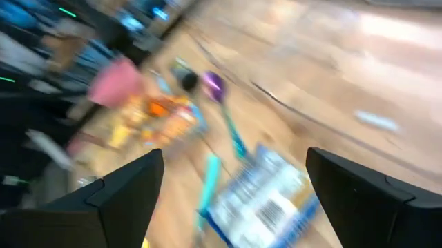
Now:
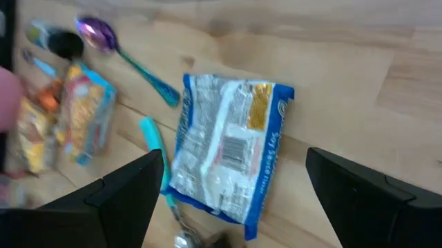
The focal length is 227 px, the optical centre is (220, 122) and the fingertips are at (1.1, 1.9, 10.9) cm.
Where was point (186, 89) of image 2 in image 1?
[256, 153]
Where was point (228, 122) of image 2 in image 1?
[276, 190]
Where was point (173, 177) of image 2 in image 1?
[215, 207]
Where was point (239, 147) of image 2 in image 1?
[275, 210]
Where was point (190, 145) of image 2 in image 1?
[240, 192]
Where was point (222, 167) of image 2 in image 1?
[255, 217]
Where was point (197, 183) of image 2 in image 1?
[232, 220]
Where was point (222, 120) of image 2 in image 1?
[272, 187]
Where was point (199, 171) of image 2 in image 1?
[239, 212]
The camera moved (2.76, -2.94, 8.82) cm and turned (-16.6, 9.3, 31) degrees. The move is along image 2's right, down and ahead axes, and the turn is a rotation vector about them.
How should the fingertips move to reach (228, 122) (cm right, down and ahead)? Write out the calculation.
Match in image 1: (276, 190)
Lens distortion: small
Corrected for the turn = (276, 190) rotated by (16.6, -9.3, -31) degrees = (247, 98)
Disparity in y = 98 - 122 = -24 px
Pixels from centre = 98 - 122 = -24 px
Depth = (focal length × move down - pixels from centre × move ahead) / disparity = (227 × (-2.94) - (-24) × 8.82) / (-24) = (-667.38 - (-211.68)) / (-24) = -455.7 / (-24) = 19.0 cm
Right of the camera = (x - centre x) × depth / focal length = (228 - 220) × 19.0 / 227 = 0.7 cm
Down from the camera = (y - centre y) × depth / focal length = (122 - 122) × 19.0 / 227 = 0.0 cm
Offset = (right, down, depth) - fingertips = (0.7, 0.0, 19.0) - (1.1, 1.9, 10.9) = (-0.4, -1.9, 8.1) cm
Between the fingers? no
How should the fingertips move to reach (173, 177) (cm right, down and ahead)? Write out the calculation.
Match in image 1: (215, 207)
Lens distortion: small
Corrected for the turn = (215, 207) rotated by (16.6, -9.3, -31) degrees = (206, 141)
Disparity in y = 141 - 177 = -36 px
Pixels from centre = 141 - 122 = 19 px
Depth = (focal length × move down - pixels from centre × move ahead) / disparity = (227 × (-2.94) - 19 × 8.82) / (-36) = (-667.38 - 167.58) / (-36) = -834.96 / (-36) = 23.2 cm
Right of the camera = (x - centre x) × depth / focal length = (173 - 220) × 23.2 / 227 = -4.8 cm
Down from the camera = (y - centre y) × depth / focal length = (177 - 122) × 23.2 / 227 = 5.6 cm
Offset = (right, down, depth) - fingertips = (-4.8, 5.6, 23.2) - (1.1, 1.9, 10.9) = (-5.9, 3.7, 12.3) cm
Between the fingers? no
